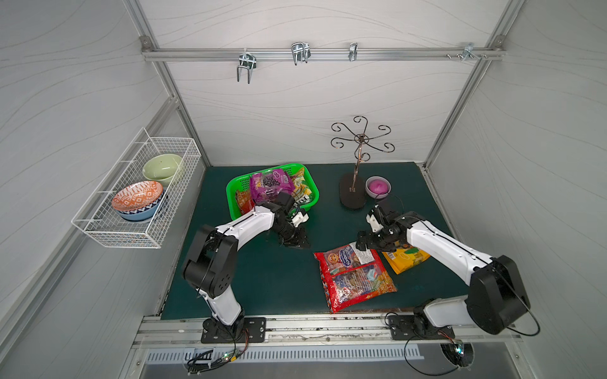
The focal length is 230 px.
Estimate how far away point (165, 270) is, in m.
0.924
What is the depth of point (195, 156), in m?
0.797
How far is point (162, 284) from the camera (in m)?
0.888
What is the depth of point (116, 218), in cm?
63.9
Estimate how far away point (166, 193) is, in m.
0.623
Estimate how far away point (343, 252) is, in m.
0.878
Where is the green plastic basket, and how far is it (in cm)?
(244, 183), 107.9 cm
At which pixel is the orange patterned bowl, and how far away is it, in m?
(138, 194), 0.651 m
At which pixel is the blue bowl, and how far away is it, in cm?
(147, 213), 57.9 cm
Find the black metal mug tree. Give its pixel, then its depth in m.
(353, 189), 1.109 m
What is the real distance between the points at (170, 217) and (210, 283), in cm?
28.6
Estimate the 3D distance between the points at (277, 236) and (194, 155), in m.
0.395
